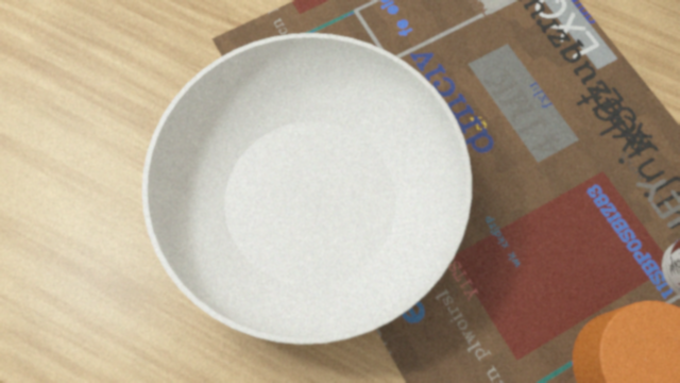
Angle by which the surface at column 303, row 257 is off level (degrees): 0
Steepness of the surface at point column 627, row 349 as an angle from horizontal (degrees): 0
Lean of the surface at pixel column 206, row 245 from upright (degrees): 56
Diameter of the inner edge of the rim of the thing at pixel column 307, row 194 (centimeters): 15
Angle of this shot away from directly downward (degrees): 19
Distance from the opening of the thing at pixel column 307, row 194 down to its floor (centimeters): 4
